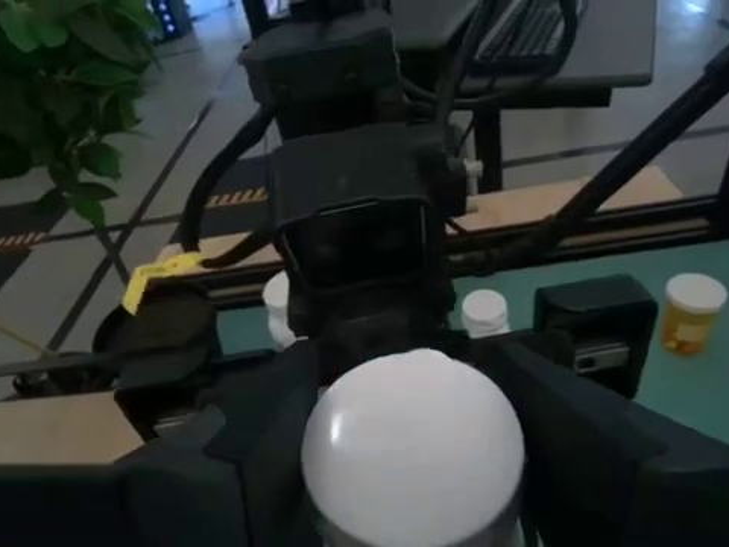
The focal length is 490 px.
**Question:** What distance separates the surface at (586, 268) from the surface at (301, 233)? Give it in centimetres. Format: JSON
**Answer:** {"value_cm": 47.7}

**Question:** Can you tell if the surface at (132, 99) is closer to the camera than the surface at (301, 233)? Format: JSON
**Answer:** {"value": false}

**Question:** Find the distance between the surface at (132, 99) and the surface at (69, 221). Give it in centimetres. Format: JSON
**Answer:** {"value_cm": 299.7}

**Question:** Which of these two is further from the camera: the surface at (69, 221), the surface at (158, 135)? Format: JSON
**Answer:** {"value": "surface at (158, 135)"}

